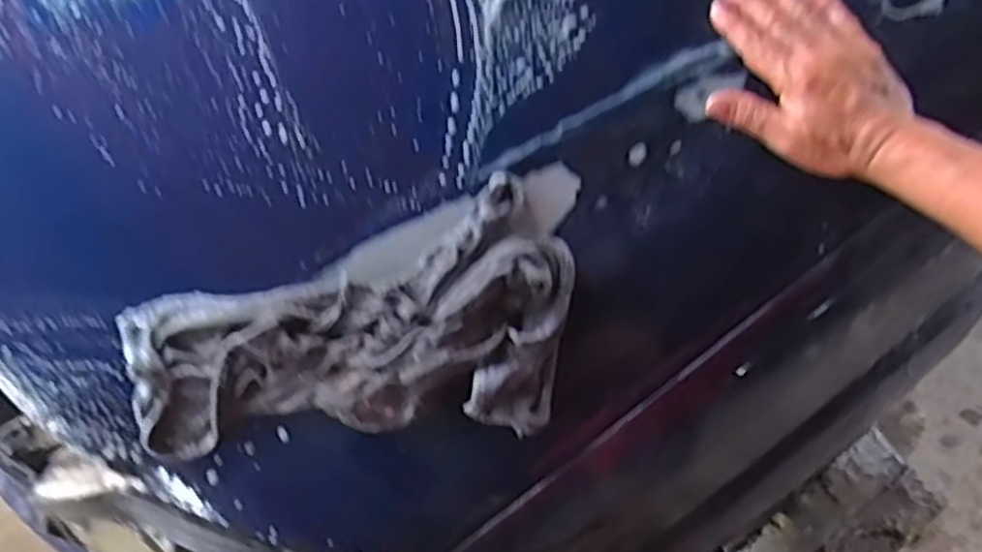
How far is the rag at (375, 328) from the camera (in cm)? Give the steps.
Opposite edges: (122, 351), (574, 284)
Physical span: about 35.1 cm
Apparent span = sqrt((574 - 122)^2 + (351 - 284)^2) = 457 px
Focal length: about 750 px
Distance = focal length * physical span / apparent span = 750 * 35.1 / 457 = 57.6 cm
